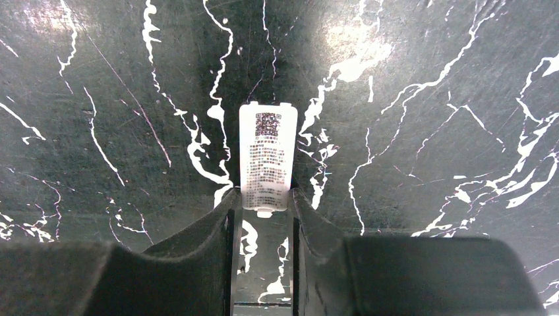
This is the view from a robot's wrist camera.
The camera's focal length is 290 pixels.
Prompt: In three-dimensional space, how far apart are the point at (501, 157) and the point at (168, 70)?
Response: 157 millimeters

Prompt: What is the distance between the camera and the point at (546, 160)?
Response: 140 millimeters

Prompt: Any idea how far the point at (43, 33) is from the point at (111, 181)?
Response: 71 millimeters

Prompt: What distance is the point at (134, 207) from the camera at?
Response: 156 millimeters

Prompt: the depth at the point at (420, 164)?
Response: 140 millimeters

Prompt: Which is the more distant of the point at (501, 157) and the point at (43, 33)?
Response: The point at (501, 157)

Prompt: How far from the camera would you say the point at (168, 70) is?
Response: 108 millimeters

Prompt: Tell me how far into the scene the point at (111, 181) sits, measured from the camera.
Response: 144 millimeters

